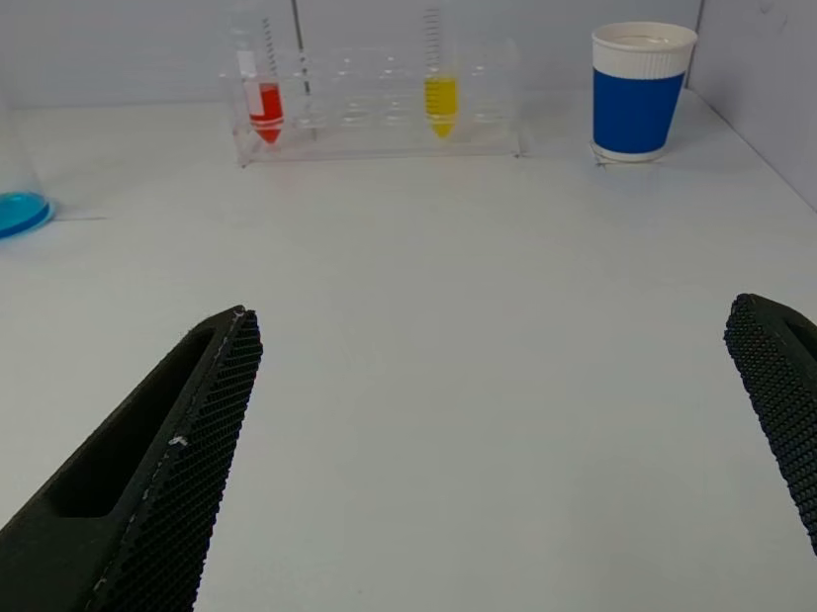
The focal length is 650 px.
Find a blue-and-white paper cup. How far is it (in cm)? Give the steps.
Location: (643, 50)
Opposite edges: (593, 91), (679, 91)
Apparent size = 679 - 593 = 86 px
Real size ≈ 6.3 cm
Distance = focal length * real size / apparent size = 650 * 6.3 / 86 = 47.6 cm
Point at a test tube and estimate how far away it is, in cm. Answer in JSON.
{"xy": [441, 100], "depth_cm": 51.4}
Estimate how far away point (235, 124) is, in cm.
53.0
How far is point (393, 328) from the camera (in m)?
0.36
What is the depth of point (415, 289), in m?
0.39
